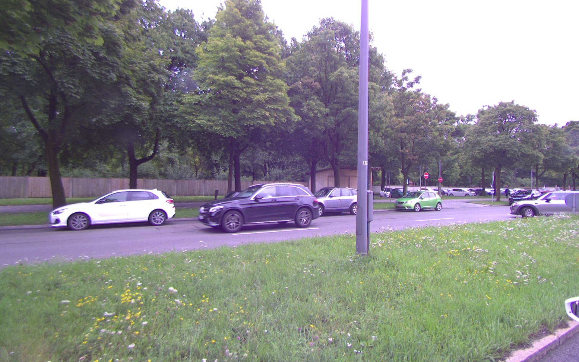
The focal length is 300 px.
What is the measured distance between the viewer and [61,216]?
10.6 m

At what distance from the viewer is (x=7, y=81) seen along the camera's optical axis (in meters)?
9.71

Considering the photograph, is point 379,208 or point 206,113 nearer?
point 206,113

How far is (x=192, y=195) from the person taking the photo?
27.4 metres

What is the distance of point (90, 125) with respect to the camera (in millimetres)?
17578

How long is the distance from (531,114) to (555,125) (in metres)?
9.12

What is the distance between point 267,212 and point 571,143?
5015cm

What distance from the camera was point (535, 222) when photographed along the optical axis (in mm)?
9578

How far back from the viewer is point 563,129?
42.4 m

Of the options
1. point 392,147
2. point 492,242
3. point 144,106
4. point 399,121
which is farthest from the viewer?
point 392,147

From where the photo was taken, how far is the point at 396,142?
91.1ft

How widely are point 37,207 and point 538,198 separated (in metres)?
26.2

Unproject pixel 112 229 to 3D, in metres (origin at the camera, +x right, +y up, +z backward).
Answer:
(-6.15, -1.53, -10.17)

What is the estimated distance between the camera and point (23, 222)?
1157 cm

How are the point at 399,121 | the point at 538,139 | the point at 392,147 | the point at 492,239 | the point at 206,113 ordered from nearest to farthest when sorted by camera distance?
1. the point at 492,239
2. the point at 206,113
3. the point at 399,121
4. the point at 392,147
5. the point at 538,139

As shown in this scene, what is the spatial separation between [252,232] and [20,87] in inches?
406

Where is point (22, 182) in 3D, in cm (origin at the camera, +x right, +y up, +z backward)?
(-2356, 4, -2599)

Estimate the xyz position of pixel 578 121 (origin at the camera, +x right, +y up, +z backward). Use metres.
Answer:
(40.66, 8.35, -42.08)

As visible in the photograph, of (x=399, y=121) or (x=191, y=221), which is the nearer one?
(x=191, y=221)

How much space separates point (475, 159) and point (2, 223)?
4038 cm

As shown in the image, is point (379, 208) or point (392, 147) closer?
point (379, 208)

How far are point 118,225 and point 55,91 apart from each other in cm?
614

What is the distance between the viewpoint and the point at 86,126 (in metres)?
18.9
